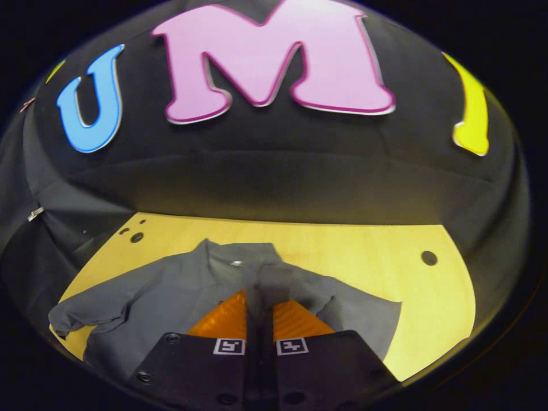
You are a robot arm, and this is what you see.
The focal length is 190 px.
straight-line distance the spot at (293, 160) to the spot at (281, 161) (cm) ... 2.1
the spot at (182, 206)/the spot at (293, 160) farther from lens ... spot at (182, 206)
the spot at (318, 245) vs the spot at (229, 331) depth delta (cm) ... 33.9
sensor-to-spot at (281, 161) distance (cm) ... 31.6
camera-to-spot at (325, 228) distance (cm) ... 46.2
